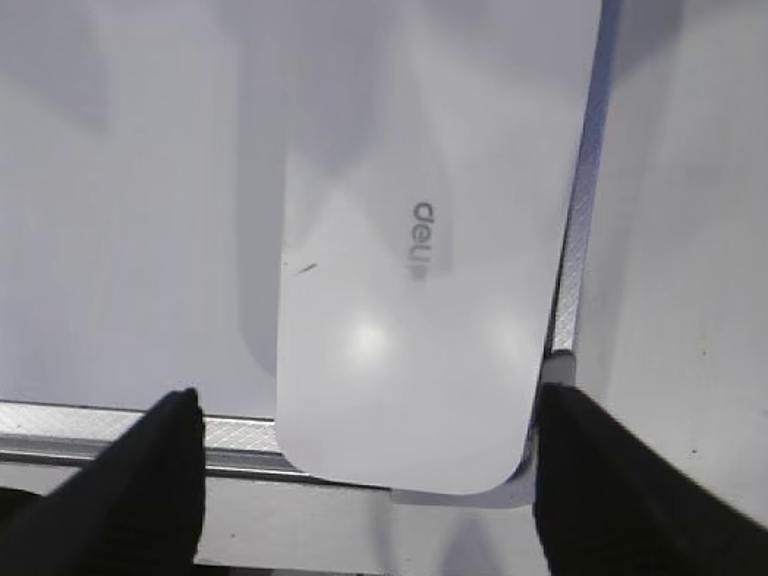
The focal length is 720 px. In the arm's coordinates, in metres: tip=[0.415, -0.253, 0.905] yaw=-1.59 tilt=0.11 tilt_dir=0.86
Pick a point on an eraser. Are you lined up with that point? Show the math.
Eraser: pixel (428, 238)
Where the gripper would land: (379, 325)
Offset right in the image ≈ 0.011 m
Offset up in the image ≈ 0.020 m
Image right, in the arm's axes = (cos(yaw), sin(yaw)) = (cos(-1.59), sin(-1.59)) = (-0.019, -1.000)
Image up, in the arm's axes = (-sin(yaw), cos(yaw)) = (1.000, -0.019)
Move = offset right × image right + offset up × image up = 0.011 × (-0.019, -1.000) + 0.020 × (1.000, -0.019) = (0.020, -0.011) m
Target = tip + move = (0.415, -0.253) + (0.020, -0.011) = (0.435, -0.264) m
Distance to move = √(0.020² + (-0.011)²) = 0.023 m
Lined up (within 0.02 m)? 0.023 ≥ 0.02, so no
